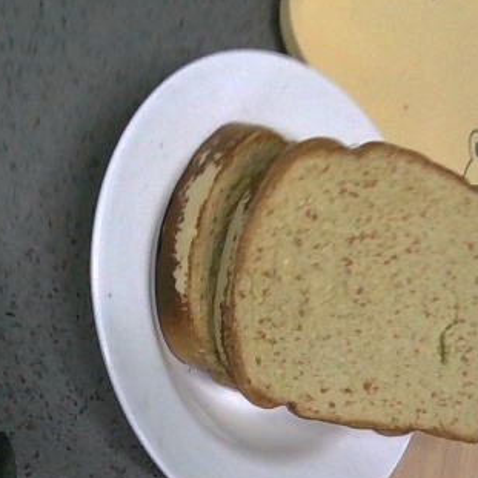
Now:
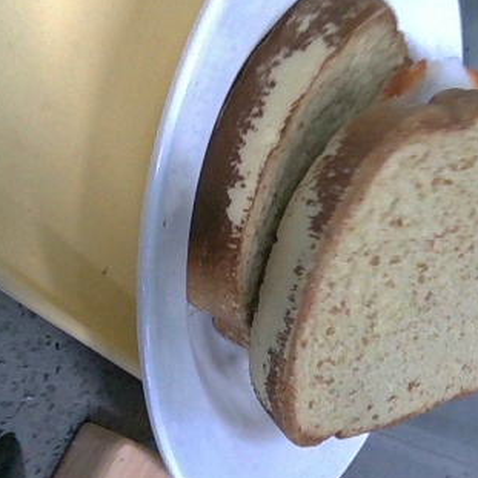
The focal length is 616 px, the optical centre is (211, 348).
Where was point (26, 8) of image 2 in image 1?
[349, 51]
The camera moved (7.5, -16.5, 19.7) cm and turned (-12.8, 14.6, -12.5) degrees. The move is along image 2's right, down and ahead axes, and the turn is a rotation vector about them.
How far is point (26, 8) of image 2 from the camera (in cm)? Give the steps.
In image 1: (349, 51)
Lens distortion: small
With the camera's turn undone = (349, 51) rotated by (12.8, -14.6, 12.5) degrees = (281, -99)
Disparity in x = 281 − 26 = 255 px
Pixels from centre = 281 − 211 = 70 px
Depth = (focal length × move right − pixels from centre × move ahead) / disparity = (616 × 7.5 − 70 × 19.7) / 255 = (4620 − 1379) / 255 = 3241 / 255 = 12.7 cm
